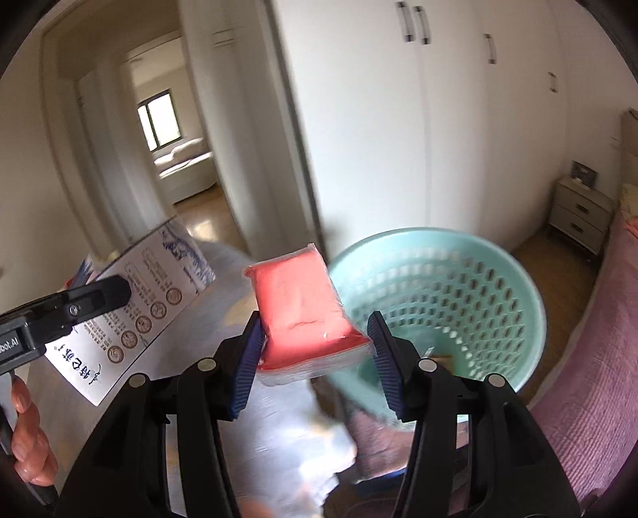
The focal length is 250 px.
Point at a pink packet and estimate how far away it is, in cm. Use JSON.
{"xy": [303, 310], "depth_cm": 11.2}
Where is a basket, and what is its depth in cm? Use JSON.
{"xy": [450, 290], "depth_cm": 35.1}
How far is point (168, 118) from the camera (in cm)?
365.8
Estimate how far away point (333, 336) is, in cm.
10.8
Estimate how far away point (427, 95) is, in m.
0.488
